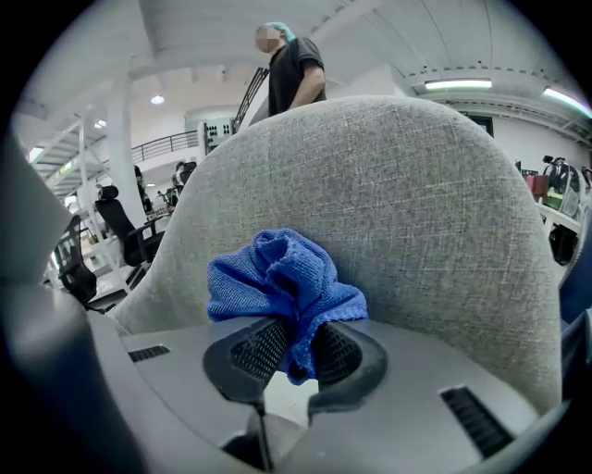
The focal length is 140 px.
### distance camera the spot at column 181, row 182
94.5 in.

